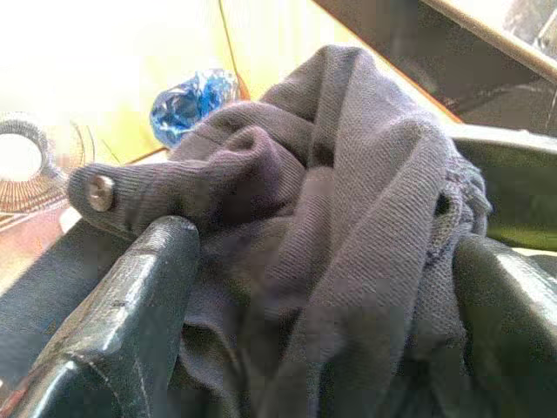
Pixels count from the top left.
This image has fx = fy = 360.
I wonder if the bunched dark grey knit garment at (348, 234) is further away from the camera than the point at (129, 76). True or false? False.
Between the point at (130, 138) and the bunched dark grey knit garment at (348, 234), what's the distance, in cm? 112.8 cm.
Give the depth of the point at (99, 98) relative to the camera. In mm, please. 931 mm.
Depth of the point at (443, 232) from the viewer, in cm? 8.4 cm.
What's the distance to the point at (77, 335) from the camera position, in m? 0.057 m.
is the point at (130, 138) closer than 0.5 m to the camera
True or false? False.
